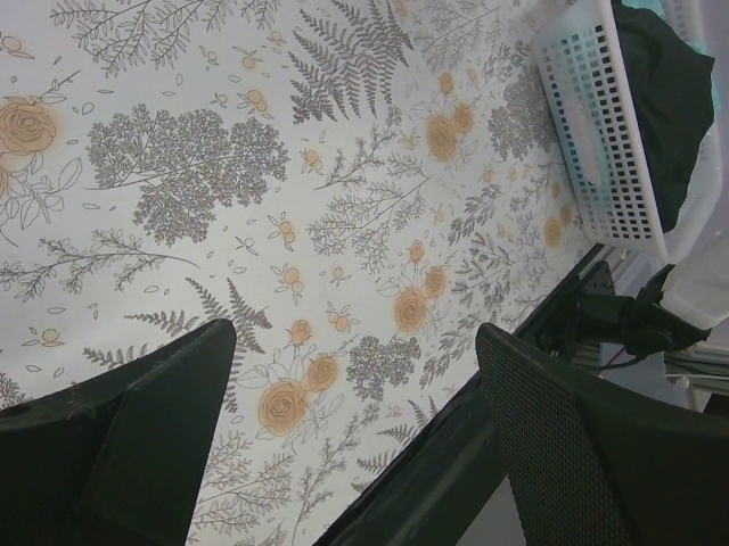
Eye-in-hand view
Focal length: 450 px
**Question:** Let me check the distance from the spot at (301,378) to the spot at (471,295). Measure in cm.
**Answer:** roughly 21 centimetres

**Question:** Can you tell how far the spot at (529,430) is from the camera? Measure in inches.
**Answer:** That's 4 inches.

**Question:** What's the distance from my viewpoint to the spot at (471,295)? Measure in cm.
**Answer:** Estimated at 47 centimetres.

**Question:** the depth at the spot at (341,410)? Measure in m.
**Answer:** It's about 0.37 metres away.

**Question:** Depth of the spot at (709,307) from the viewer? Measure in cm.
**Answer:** The depth is 44 centimetres.

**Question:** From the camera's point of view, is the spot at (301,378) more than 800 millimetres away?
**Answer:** nope

